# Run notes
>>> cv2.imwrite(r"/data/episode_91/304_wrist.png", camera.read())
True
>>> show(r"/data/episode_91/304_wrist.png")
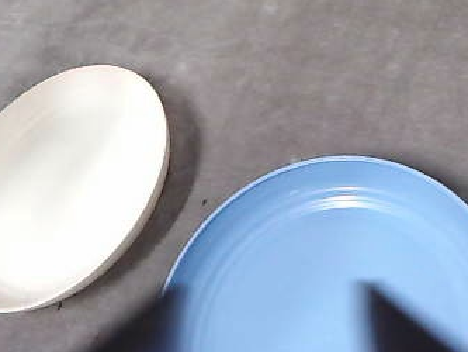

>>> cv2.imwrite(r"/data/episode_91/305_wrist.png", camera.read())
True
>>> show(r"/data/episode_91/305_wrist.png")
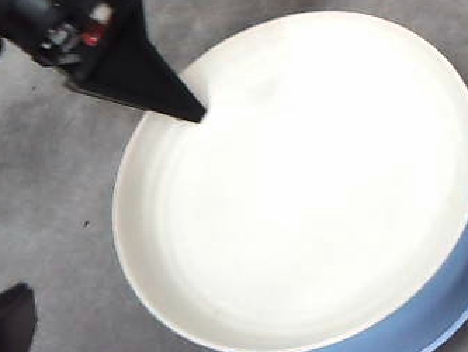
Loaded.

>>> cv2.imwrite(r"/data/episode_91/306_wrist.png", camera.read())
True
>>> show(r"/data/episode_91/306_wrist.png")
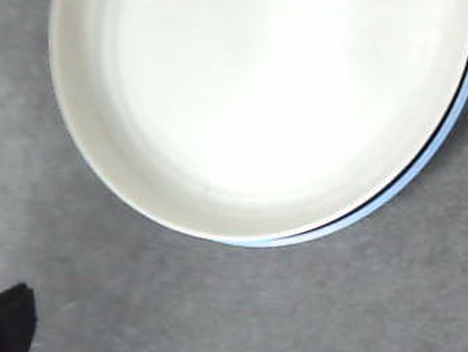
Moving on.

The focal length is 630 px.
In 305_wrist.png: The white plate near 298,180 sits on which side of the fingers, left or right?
Right
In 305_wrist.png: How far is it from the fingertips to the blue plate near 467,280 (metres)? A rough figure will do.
0.25 m
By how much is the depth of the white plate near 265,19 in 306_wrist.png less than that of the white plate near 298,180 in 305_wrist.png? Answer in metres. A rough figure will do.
0.05 m
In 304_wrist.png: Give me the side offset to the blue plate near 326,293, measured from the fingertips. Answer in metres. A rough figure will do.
0.03 m to the right
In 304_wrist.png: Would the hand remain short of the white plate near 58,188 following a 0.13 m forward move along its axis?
Yes
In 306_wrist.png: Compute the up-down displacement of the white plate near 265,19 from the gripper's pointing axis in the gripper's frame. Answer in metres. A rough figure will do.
0.02 m up
